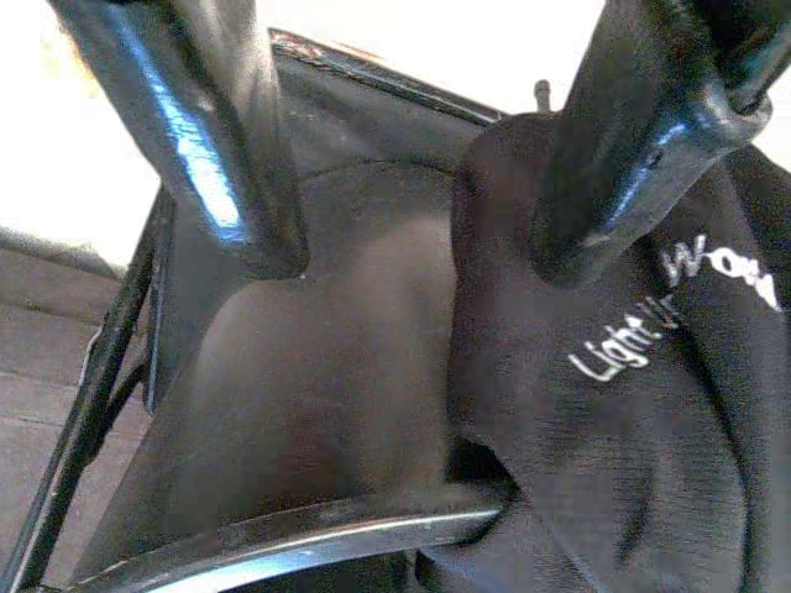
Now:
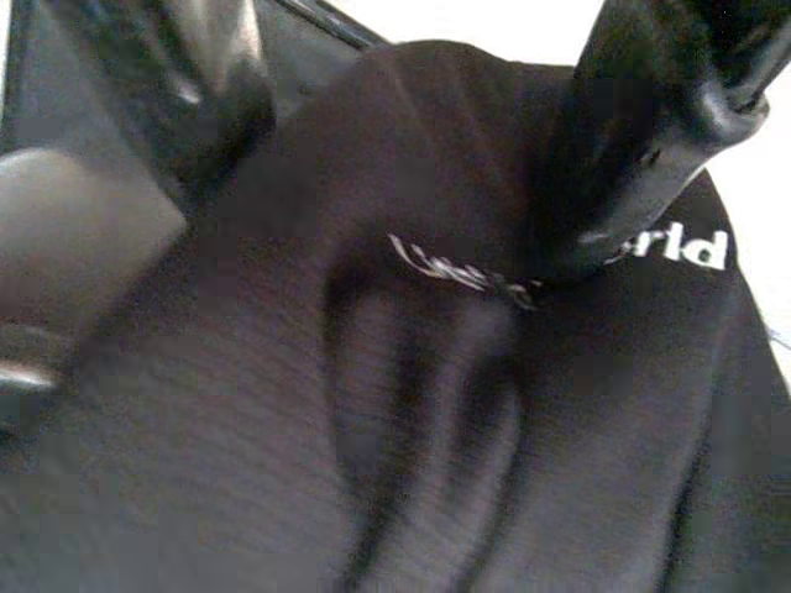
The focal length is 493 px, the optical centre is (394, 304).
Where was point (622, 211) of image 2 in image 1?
on the gripper
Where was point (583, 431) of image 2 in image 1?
out of view
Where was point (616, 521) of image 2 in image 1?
out of view
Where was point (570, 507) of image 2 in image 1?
out of view
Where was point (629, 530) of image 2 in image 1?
out of view
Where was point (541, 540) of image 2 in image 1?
out of view
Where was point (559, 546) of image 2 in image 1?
out of view
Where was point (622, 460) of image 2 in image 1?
out of view
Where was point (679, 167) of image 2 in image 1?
on the gripper
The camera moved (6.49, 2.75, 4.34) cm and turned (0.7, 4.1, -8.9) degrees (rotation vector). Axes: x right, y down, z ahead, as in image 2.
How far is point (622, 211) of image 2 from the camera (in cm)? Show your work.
Match in image 1: it moves with the camera, so can't triangulate
Estimated depth: about 7.3 cm
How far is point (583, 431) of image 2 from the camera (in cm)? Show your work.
Match in image 1: out of view, so can't triangulate
Estimated depth: about 7.4 cm
